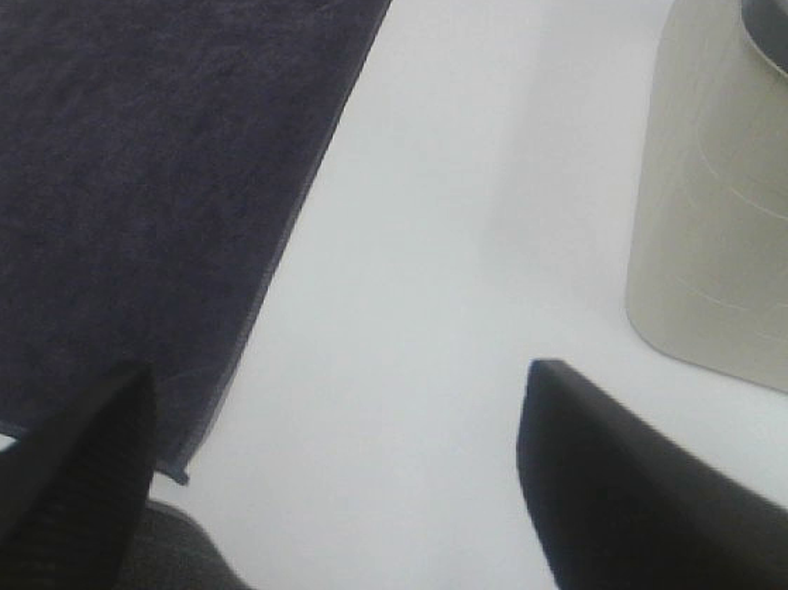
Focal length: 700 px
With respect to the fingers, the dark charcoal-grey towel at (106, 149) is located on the left.
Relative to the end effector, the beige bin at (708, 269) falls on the right.
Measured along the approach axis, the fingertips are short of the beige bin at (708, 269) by 7.8 inches.
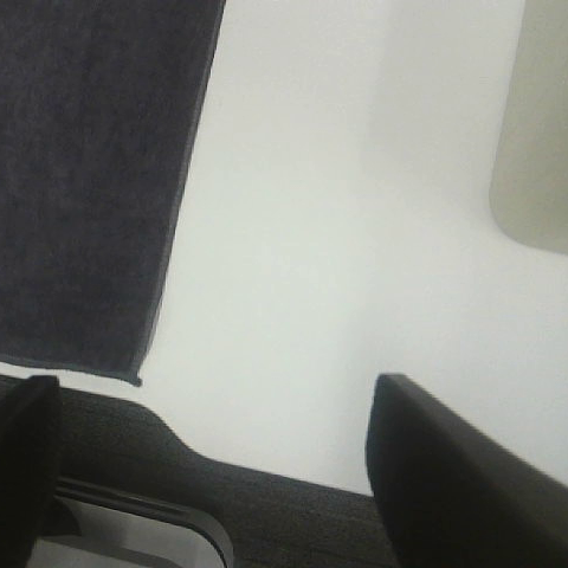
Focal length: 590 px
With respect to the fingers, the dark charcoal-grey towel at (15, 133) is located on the left.
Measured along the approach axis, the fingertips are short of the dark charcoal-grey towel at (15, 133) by 13.7 inches.
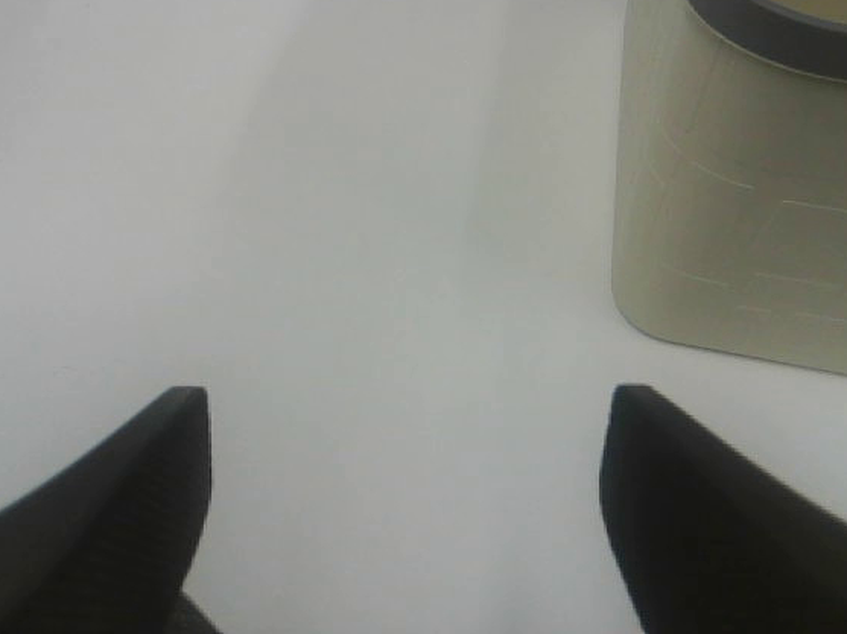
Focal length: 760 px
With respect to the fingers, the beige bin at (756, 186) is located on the right.
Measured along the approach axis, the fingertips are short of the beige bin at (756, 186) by 7.5 inches.
